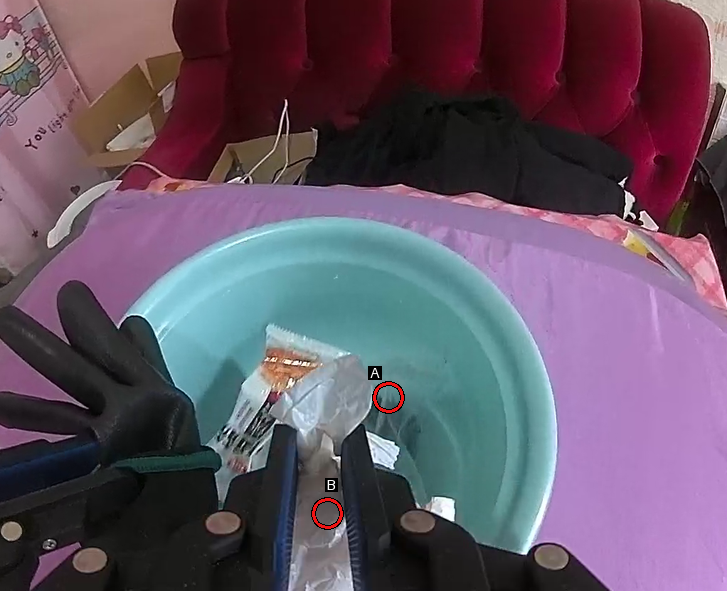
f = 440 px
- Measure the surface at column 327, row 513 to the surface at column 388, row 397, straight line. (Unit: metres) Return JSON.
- {"answer_m": 0.201}
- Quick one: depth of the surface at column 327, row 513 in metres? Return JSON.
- {"answer_m": 0.106}
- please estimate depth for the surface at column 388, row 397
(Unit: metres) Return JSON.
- {"answer_m": 0.306}
